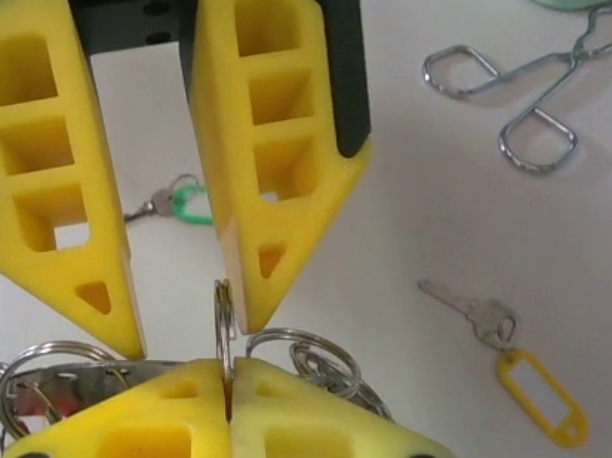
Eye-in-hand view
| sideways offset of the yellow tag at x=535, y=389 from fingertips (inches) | right by 5.8 |
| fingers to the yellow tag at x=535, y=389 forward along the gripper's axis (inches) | 5.3 |
